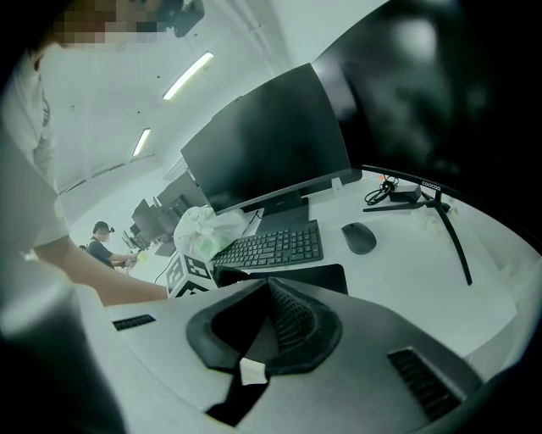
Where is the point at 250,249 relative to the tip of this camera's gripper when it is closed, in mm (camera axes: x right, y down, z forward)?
(-59, 64, 303)

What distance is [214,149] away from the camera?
392 mm

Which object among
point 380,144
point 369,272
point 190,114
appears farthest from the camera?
point 190,114

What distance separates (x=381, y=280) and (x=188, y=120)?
4215 millimetres

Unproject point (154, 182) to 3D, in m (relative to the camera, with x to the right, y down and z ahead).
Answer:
(-3.869, -1.052, 3.361)

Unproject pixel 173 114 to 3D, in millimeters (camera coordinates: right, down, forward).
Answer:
(-2626, -2687, 2438)

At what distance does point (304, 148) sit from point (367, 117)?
188mm

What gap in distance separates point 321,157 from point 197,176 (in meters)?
0.461

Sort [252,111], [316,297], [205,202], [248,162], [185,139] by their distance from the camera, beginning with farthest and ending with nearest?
[185,139] → [205,202] → [248,162] → [252,111] → [316,297]

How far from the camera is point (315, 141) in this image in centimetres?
30.8

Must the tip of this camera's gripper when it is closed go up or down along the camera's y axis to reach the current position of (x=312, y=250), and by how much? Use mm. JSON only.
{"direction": "down", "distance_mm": 37}

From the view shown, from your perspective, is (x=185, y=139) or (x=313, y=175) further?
(x=185, y=139)

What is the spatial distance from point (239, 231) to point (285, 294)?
46.0 cm

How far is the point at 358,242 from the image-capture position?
0.843ft

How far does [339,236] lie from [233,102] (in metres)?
0.491

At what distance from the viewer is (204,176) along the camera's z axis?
1.515ft

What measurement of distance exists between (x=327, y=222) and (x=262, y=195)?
0.769ft

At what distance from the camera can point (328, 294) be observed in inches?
2.67

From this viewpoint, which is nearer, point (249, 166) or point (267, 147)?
point (267, 147)

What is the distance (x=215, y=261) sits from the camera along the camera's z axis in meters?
0.445

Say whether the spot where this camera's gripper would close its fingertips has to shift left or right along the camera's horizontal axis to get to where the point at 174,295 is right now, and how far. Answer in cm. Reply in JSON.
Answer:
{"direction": "left", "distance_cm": 13.9}

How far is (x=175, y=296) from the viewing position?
14.8cm

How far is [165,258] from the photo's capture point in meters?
0.730

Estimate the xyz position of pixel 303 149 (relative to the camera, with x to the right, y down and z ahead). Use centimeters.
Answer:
(9.2, -17.9, 32.7)

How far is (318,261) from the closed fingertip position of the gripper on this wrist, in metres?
0.233

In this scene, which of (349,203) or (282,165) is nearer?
(282,165)

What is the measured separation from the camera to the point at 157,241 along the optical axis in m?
1.129
